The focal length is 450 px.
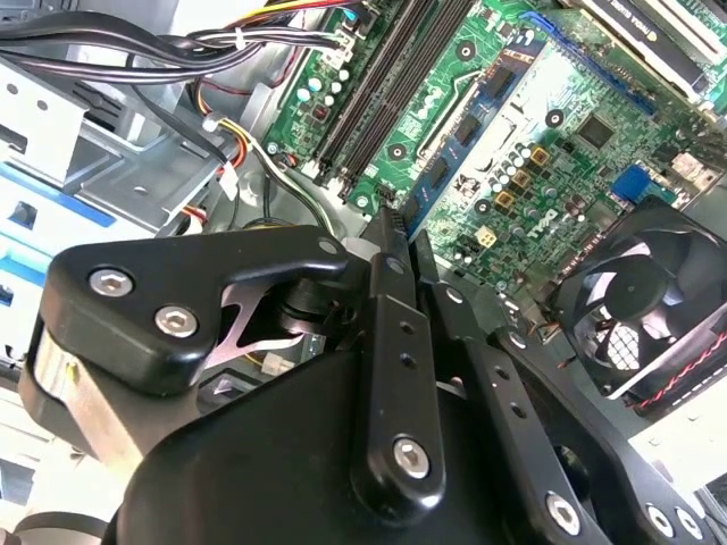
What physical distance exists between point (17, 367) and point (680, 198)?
0.390 m

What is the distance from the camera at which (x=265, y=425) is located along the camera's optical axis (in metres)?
0.068

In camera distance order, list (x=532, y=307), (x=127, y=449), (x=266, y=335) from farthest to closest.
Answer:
(x=532, y=307) > (x=266, y=335) > (x=127, y=449)

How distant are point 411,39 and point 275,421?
261mm

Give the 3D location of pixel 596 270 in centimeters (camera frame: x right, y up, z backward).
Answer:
(14.9, -0.1, -28.4)

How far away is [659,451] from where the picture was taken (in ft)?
0.733

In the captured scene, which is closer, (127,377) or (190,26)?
(127,377)

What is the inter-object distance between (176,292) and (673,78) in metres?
0.249

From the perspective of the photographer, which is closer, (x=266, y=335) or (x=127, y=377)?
(x=127, y=377)

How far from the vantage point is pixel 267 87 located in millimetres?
291

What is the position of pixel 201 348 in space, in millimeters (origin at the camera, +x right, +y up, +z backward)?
(-26, -13, -73)

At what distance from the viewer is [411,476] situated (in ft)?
0.207

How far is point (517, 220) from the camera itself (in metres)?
0.332

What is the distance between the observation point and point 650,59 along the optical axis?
21.3 cm

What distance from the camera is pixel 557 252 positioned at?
1.132ft

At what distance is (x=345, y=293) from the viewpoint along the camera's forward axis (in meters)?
0.115

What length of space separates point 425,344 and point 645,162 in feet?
0.967

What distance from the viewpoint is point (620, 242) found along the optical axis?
10.91 inches

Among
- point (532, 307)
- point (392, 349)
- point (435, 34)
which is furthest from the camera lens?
point (532, 307)

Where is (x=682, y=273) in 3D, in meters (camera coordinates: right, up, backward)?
(0.165, -0.002, -0.230)

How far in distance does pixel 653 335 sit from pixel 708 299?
3.0cm

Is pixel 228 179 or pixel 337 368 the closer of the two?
pixel 337 368

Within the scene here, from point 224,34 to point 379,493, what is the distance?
227 mm
